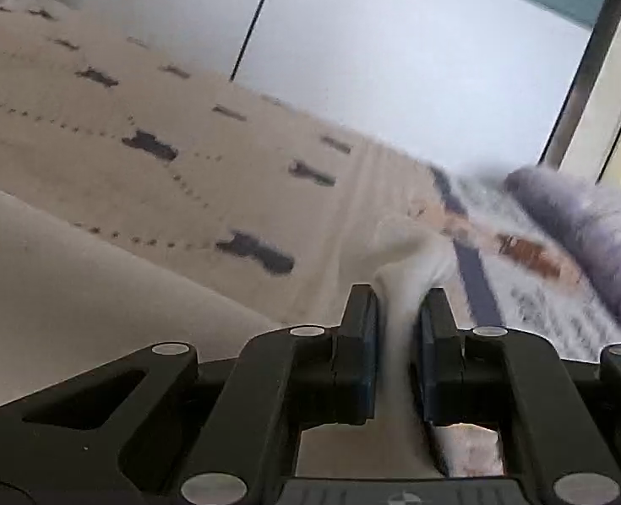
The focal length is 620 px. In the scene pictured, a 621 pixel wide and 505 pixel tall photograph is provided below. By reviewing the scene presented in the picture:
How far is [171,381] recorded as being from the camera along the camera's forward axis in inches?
3.44

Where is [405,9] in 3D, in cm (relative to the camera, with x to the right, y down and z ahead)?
(24.5, -64.5, 158.4)

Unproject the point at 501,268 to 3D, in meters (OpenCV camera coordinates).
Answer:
(0.210, 0.021, 0.681)

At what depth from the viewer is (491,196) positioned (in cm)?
108.9

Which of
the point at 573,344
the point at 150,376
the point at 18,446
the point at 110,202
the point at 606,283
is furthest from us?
the point at 606,283

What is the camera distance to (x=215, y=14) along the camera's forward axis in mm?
1665

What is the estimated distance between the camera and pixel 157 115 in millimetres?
737

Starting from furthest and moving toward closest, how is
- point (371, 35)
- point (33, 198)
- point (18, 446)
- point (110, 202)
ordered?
point (371, 35) → point (110, 202) → point (33, 198) → point (18, 446)

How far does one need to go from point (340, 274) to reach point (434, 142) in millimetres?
1261

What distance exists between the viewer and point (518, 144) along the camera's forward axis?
1650 mm

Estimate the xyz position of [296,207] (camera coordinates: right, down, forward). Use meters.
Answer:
(-0.013, -0.044, 0.622)

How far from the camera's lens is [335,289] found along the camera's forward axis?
18.33 inches

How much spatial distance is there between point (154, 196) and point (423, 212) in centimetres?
38.3

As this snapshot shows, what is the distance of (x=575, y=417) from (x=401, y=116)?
165.9 cm

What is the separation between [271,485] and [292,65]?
5.545 ft

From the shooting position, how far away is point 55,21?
3.557ft

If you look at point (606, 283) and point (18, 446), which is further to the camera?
point (606, 283)

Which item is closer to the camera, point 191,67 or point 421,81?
point 191,67

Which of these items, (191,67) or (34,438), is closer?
(34,438)

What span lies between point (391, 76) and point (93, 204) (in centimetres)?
133.2

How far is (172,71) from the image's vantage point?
1058 millimetres

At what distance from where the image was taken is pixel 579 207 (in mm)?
866

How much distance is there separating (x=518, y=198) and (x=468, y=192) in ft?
0.518
